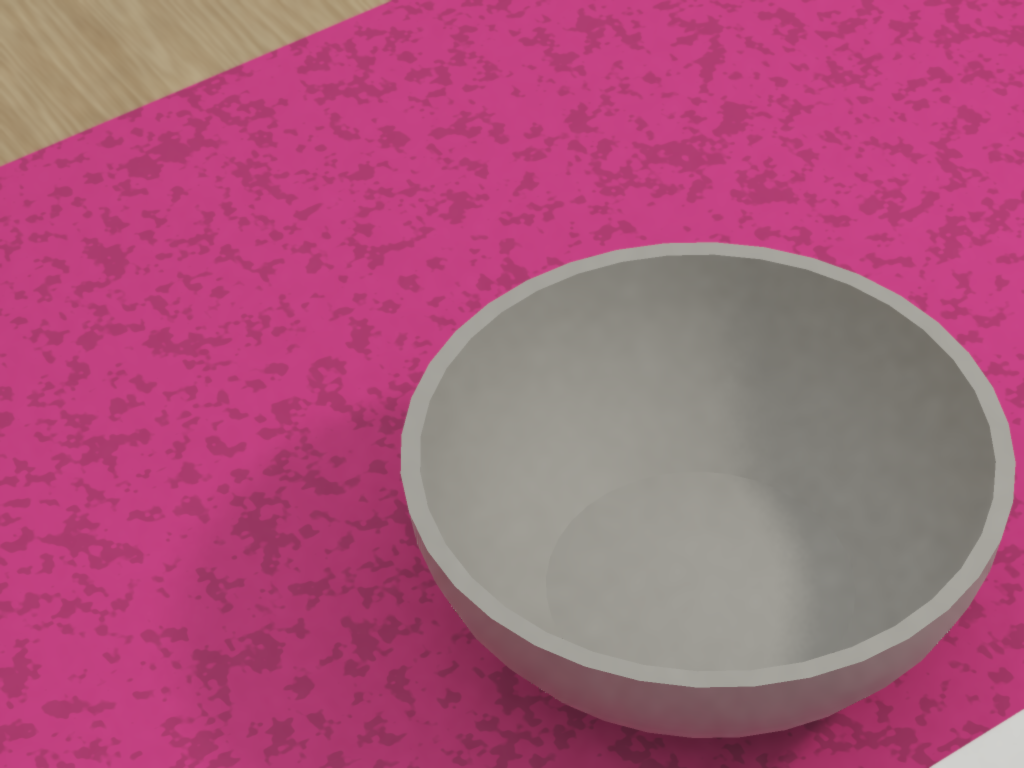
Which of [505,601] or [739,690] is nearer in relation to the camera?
[739,690]

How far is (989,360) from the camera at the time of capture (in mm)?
523

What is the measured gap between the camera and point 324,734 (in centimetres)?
46.6

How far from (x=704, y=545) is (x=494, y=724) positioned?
48 millimetres

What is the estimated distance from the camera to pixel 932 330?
477 millimetres

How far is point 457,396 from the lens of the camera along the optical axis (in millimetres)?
478

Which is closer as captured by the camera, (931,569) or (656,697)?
(656,697)

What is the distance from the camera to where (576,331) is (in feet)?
1.62

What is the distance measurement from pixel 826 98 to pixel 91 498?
0.550 ft

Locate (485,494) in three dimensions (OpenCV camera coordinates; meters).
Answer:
(-0.004, 0.018, 0.483)

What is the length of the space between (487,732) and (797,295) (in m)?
0.09

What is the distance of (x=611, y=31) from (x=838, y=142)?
55mm

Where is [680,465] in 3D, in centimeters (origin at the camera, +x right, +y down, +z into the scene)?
(2.8, 1.4, 50.0)

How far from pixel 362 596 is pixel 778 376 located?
7.9cm

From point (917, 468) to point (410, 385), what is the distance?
0.09 meters

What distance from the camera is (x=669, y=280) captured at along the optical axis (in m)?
0.49

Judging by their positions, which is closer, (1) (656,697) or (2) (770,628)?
(1) (656,697)

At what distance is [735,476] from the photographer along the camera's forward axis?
1.636 feet

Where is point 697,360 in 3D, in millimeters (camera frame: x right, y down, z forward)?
(31, -4, 500)

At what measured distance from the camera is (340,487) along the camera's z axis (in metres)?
0.50

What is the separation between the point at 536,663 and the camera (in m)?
0.44
